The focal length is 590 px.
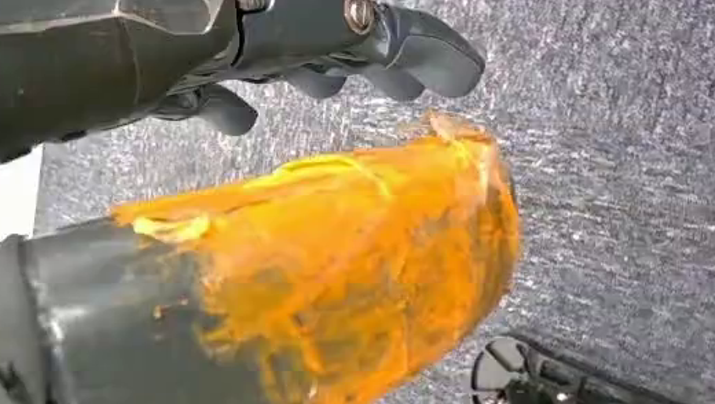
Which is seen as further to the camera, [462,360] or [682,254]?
[462,360]

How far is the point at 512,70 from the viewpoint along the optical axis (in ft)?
2.044

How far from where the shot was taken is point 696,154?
524mm

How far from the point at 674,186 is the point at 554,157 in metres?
0.110

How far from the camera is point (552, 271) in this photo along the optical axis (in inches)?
23.56

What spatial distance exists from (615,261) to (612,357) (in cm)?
9.2

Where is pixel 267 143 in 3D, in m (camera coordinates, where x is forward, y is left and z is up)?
(0.834, 0.128, 0.081)

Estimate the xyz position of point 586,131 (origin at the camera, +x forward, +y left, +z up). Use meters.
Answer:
(0.579, -0.218, 0.067)

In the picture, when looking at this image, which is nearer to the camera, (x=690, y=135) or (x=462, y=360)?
(x=690, y=135)

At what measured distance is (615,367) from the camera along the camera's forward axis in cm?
56.0

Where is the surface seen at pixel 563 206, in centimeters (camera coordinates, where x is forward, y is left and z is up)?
(59.3, -20.2, -0.6)

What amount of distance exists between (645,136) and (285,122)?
45.1 cm

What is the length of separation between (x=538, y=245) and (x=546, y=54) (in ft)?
0.625

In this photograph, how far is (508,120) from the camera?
0.625m

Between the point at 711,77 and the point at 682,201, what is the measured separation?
107 millimetres

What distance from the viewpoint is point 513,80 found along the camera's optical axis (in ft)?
2.044

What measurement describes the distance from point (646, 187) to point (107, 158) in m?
0.904

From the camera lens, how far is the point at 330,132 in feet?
2.512

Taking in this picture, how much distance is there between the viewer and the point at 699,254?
0.522 m

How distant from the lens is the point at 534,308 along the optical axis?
0.608m
